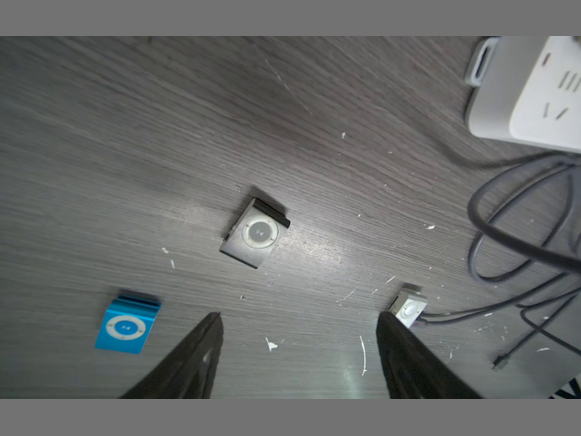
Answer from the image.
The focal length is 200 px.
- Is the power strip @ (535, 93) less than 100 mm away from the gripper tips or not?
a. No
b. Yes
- a. No
